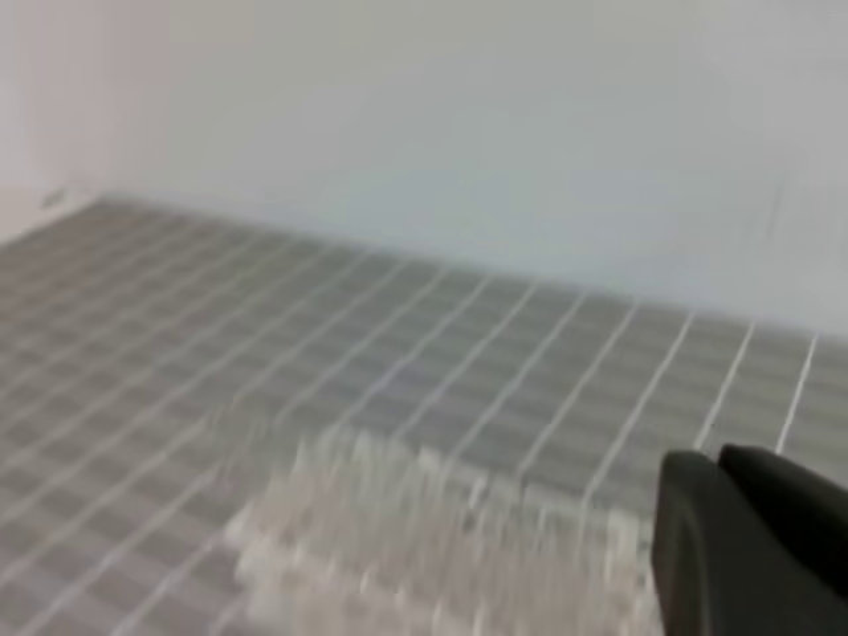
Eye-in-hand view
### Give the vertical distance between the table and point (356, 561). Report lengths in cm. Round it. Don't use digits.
Six centimetres

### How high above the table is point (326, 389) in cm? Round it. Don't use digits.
Zero centimetres

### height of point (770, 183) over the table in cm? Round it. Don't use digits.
Twelve centimetres

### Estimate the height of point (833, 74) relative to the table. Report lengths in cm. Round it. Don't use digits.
Twenty-one centimetres

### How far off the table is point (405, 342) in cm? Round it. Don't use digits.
Zero centimetres

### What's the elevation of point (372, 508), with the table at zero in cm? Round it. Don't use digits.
Six centimetres

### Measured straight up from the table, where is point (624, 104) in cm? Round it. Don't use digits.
Seventeen centimetres

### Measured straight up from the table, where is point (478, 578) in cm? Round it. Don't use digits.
Six centimetres

